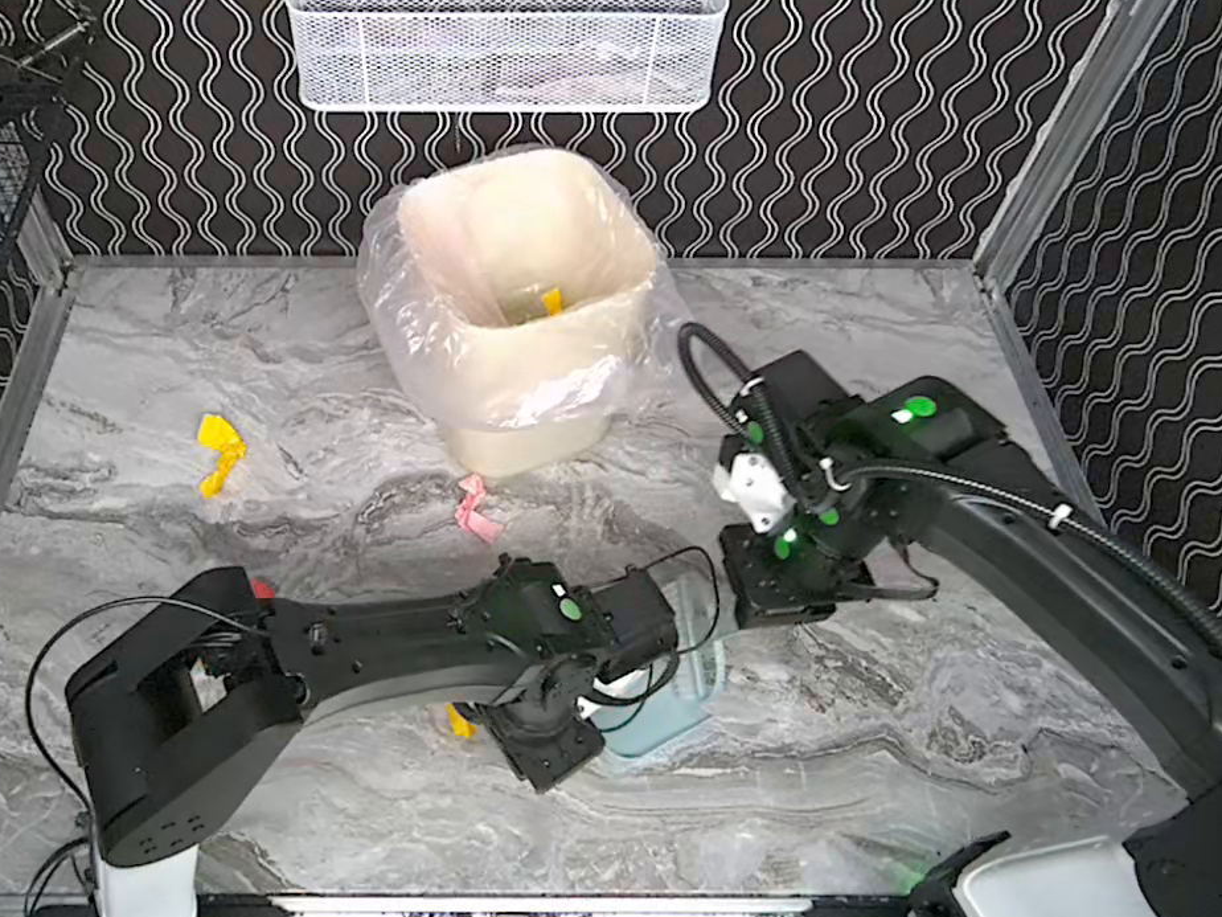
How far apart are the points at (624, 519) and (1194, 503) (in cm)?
52.4
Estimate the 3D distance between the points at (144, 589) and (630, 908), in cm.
52.3
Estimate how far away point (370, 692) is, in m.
0.51
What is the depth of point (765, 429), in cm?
65.1
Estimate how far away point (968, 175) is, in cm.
116.2
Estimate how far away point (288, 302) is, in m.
1.20
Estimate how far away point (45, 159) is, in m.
1.15
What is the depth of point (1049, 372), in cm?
116.0
